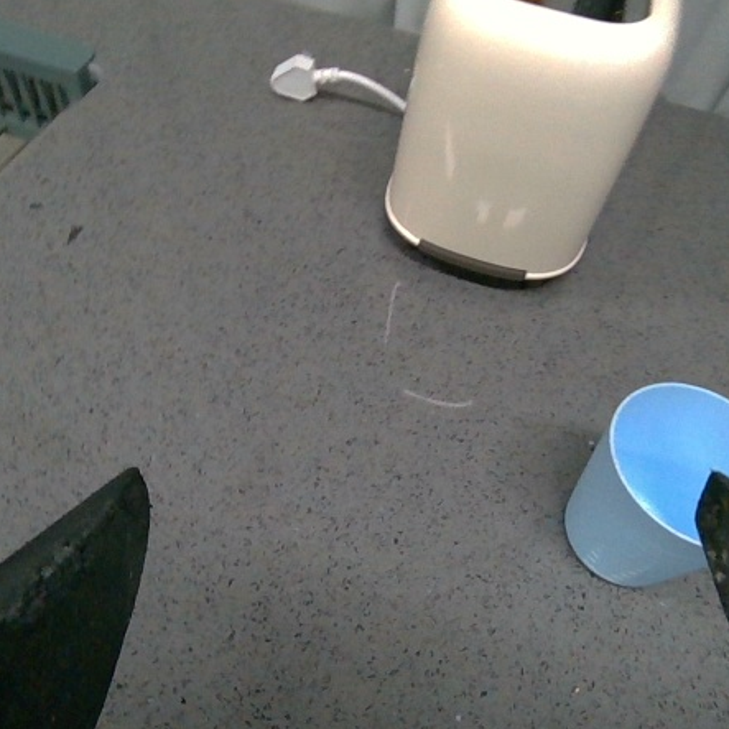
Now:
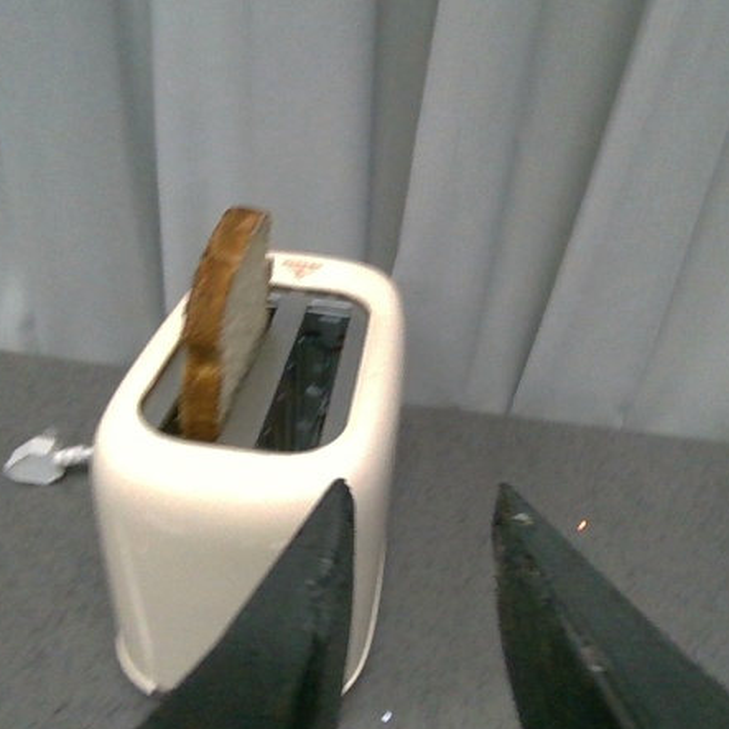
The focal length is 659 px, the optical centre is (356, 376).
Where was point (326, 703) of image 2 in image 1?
on the gripper
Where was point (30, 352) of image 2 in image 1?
out of view
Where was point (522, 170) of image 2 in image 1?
out of view
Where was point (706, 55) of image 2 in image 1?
out of view
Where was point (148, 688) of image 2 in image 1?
[415, 241]
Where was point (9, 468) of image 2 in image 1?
[275, 79]
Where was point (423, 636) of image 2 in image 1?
[621, 257]
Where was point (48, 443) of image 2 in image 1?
[309, 61]
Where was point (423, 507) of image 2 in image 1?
[627, 171]
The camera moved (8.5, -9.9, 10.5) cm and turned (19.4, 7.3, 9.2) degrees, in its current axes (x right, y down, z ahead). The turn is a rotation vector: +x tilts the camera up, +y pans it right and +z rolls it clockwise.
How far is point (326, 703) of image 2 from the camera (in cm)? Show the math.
Same point in image 1: it moves with the camera, so can't triangulate
Depth by eye ~ 6.9 cm
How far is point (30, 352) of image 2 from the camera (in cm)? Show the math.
Same point in image 1: out of view, so can't triangulate
Depth by eye ~ 61.0 cm
